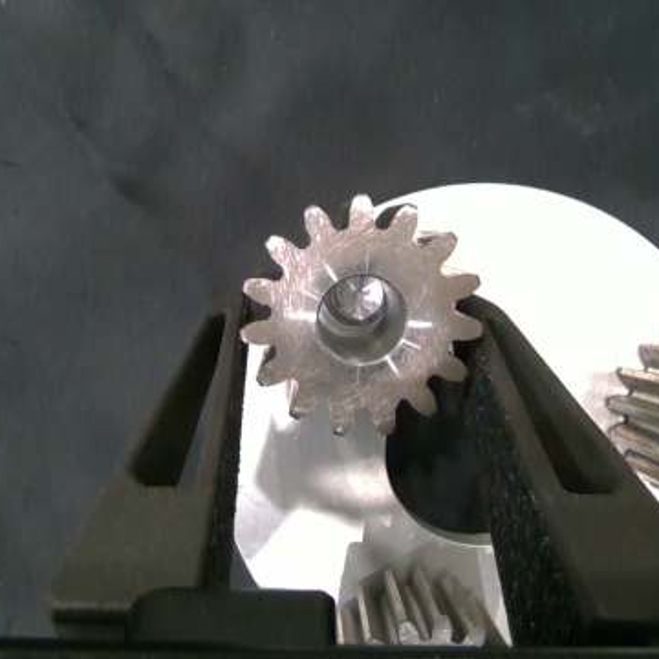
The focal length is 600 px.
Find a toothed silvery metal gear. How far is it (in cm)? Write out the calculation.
Location: (363, 326)
Opposite edges: (361, 196), (361, 410)
Apparent size = 410 - 196 = 214 px
Real size: about 3.7 cm
Depth = focal length * real size / apparent size = 600 * 3.7 / 214 = 10.4 cm
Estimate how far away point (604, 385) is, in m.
0.15
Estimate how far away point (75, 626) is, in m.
0.07
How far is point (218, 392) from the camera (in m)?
0.09
